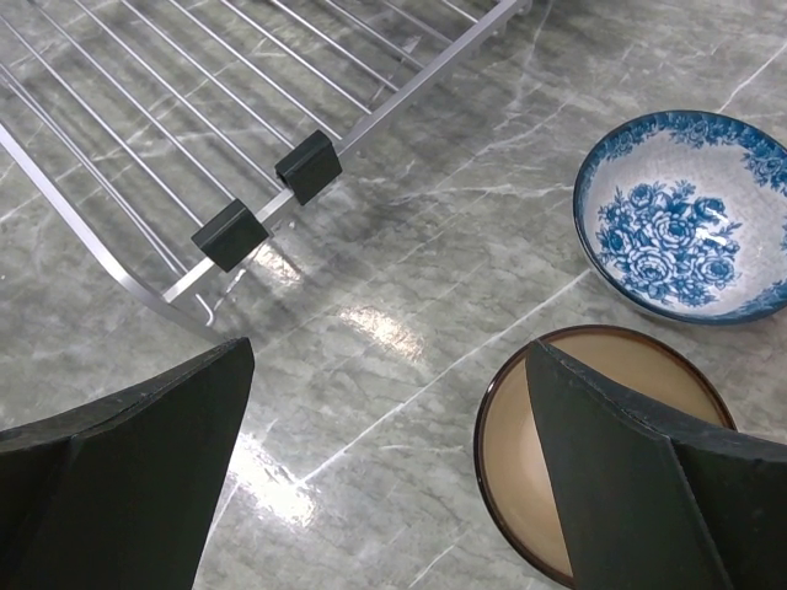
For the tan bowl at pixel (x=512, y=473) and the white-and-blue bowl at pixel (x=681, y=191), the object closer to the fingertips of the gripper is the tan bowl.
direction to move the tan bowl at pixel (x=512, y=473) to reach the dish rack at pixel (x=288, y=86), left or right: left
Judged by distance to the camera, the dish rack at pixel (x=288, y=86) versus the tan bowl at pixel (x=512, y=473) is farther.
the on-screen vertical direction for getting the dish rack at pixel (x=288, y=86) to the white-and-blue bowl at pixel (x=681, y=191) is down
